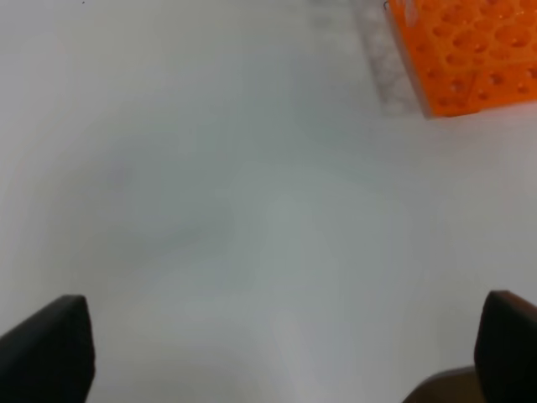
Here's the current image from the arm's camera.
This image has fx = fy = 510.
Measured from the fingertips, the rack located at (470, 50) is thirteen inches away.
